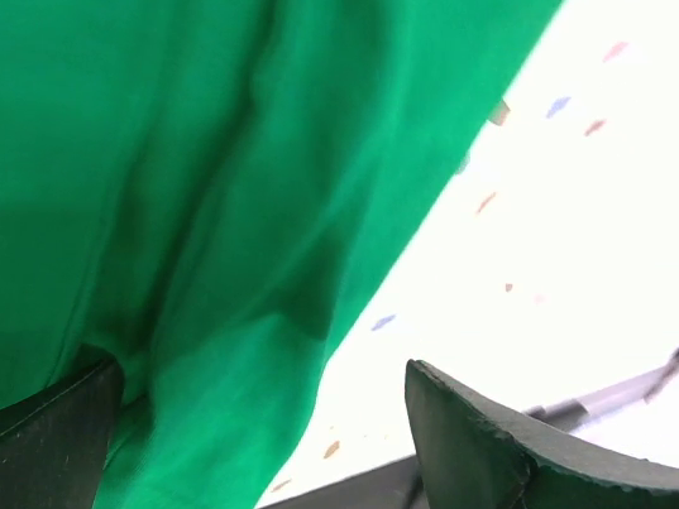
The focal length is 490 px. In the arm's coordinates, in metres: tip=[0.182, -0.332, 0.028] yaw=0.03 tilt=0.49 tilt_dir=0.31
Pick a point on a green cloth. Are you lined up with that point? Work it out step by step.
Green cloth: at (175, 174)
Spot straight below the gripper: (259, 368)
Error right in the picture: about -0.012 m
Error up in the picture: about 0.059 m
Picture right, in the arm's axes = (cos(yaw), sin(yaw)) = (cos(0.03), sin(0.03)) = (1.000, 0.030)
Picture up, in the arm's axes = (-sin(yaw), cos(yaw)) = (-0.030, 1.000)
Move = error right * picture right + error up * picture up = -0.012 * (1.000, 0.030) + 0.059 * (-0.030, 1.000) = (-0.014, 0.059) m
Goal = tip + move = (0.182, -0.332) + (-0.014, 0.059) = (0.168, -0.273) m
Length of the move = sqrt((-0.014)^2 + 0.059^2) = 0.061 m
Lined up (within 0.02 m)? 0.061 >= 0.02, so no
